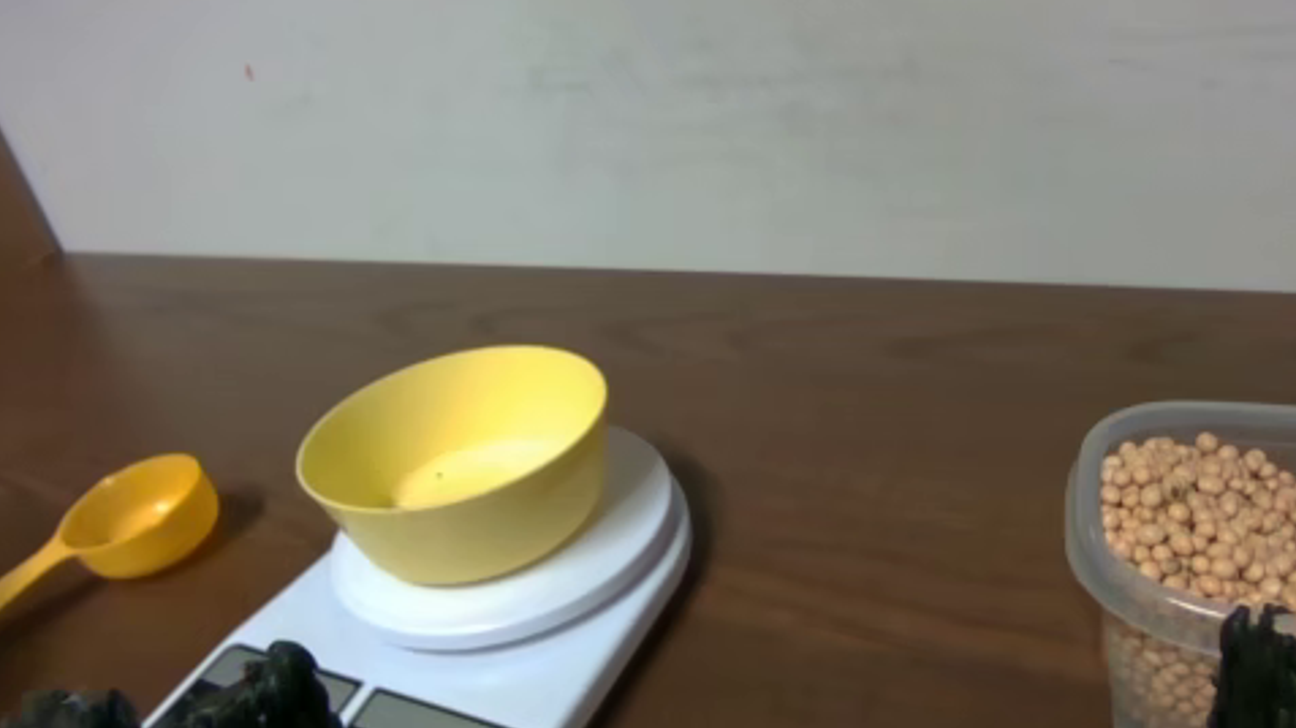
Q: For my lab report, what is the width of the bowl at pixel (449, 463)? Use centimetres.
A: Around 10.5 cm across.
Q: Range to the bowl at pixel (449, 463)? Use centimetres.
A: The bowl at pixel (449, 463) sits about 38.0 cm away.
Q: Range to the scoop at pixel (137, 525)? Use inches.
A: Roughly 16.6 in.
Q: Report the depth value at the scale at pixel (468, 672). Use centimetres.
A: Its depth is about 30.8 cm.
